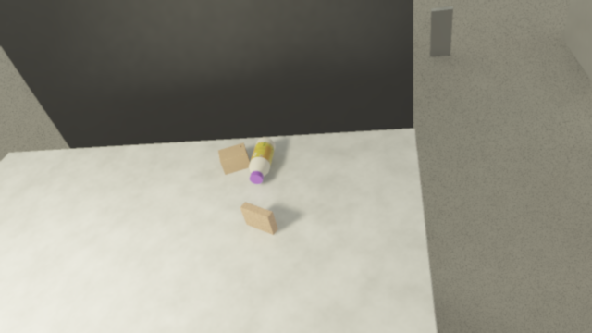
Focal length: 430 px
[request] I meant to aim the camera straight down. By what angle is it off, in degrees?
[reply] 49°
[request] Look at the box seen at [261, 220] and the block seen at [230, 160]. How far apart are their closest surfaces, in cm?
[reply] 16.5 centimeters
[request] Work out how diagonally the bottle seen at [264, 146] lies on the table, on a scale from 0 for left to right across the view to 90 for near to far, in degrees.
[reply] 82°
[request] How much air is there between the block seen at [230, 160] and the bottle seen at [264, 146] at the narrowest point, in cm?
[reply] 0.8 centimeters
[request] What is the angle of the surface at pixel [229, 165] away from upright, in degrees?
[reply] 0°
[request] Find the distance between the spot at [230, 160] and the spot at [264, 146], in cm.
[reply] 8.4 centimeters
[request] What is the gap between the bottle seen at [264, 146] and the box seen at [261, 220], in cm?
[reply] 9.5 centimeters
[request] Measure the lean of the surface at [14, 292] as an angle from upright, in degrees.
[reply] 90°
